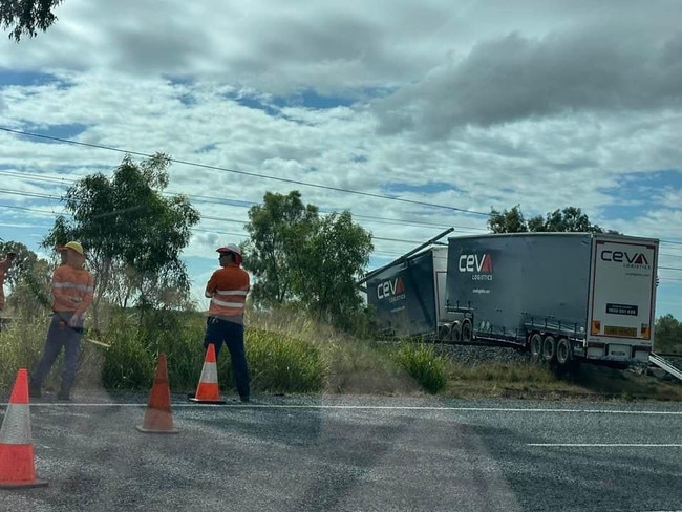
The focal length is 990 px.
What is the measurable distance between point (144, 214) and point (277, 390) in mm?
4031

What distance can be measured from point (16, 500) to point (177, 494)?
107 cm

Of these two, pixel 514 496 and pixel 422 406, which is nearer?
pixel 514 496

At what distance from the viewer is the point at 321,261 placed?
2781 cm

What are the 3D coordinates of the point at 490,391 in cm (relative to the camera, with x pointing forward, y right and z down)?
(1794, 270, 245)

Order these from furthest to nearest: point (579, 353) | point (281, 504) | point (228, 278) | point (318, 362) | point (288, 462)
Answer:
point (579, 353), point (318, 362), point (228, 278), point (288, 462), point (281, 504)

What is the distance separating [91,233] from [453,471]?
9703 millimetres

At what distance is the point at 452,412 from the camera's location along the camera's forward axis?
12.8 m

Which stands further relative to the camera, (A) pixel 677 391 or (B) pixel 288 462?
(A) pixel 677 391

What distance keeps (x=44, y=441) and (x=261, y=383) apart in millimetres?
6421

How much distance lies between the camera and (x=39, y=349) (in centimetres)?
1335

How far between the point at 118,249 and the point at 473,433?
786 centimetres

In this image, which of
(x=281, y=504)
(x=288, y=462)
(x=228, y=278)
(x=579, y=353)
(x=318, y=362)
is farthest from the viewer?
(x=579, y=353)

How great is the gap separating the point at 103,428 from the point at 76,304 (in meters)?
2.73

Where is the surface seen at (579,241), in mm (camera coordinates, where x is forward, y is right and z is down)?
(21906, 5257, -312)

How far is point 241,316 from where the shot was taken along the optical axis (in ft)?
40.1

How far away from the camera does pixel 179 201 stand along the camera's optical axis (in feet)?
55.8

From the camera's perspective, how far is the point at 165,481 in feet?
23.4

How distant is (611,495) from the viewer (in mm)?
7695

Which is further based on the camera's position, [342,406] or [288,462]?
[342,406]

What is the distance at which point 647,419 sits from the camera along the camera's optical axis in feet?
45.6

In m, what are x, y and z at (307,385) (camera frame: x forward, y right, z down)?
(15.01, -0.50, 1.95)

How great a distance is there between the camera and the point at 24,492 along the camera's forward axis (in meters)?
6.45
